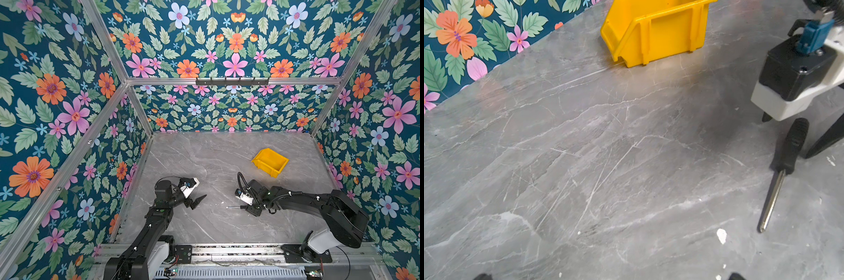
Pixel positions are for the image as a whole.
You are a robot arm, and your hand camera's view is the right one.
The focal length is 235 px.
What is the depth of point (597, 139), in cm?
33.0
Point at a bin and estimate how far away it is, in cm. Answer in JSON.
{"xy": [666, 32], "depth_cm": 40.2}
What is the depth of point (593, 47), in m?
0.530
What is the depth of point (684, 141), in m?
0.302
